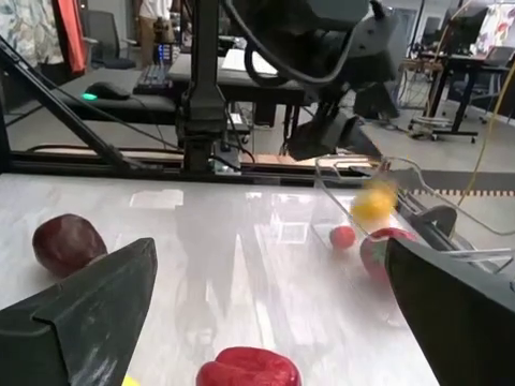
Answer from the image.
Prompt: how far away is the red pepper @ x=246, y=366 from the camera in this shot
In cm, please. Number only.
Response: 25.9

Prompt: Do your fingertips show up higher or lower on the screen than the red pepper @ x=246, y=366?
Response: higher

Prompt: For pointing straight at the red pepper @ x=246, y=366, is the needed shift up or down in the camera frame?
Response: down

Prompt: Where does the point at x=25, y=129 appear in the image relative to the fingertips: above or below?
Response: above

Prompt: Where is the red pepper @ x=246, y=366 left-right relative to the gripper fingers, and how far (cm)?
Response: left by 0.4

